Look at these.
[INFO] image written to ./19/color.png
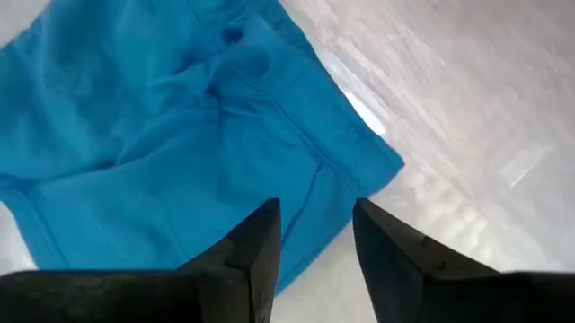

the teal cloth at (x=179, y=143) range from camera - 7.9 inches
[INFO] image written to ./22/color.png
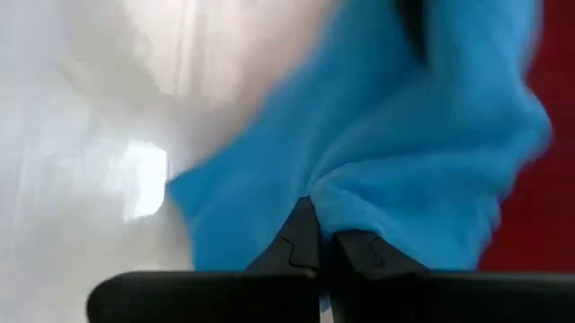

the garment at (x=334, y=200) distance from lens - 3.9 inches
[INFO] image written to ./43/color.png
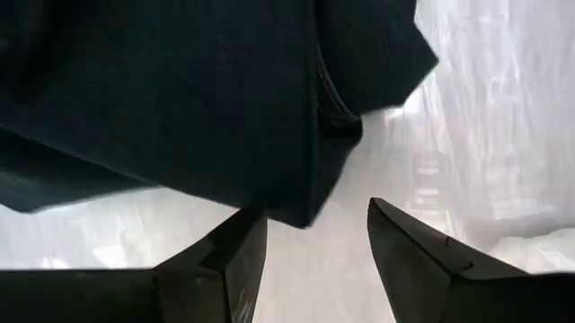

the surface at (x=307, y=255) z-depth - 6.2 inches
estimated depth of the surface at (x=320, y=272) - 6.2 inches
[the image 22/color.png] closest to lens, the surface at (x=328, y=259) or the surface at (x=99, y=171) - The surface at (x=328, y=259)
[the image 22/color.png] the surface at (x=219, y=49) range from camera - 9.5 inches
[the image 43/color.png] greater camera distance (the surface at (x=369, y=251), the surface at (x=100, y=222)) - The surface at (x=100, y=222)
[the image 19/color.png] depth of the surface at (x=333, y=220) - 7.4 inches
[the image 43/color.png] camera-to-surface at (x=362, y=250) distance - 6.0 inches
